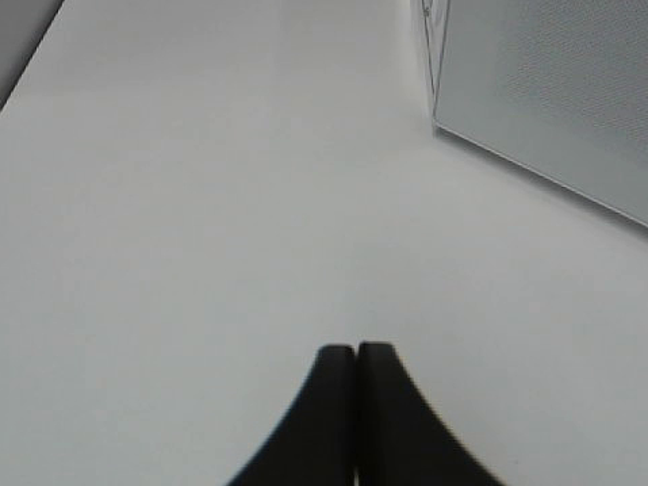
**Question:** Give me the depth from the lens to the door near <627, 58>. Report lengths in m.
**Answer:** approximately 0.37 m

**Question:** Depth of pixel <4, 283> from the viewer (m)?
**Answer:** approximately 0.45 m

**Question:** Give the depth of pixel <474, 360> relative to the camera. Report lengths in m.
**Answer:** approximately 0.40 m

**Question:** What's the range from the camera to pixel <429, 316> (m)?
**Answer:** approximately 0.43 m

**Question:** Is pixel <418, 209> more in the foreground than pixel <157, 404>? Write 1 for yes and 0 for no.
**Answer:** 0

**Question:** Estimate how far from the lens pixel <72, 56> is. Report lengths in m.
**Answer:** approximately 0.62 m

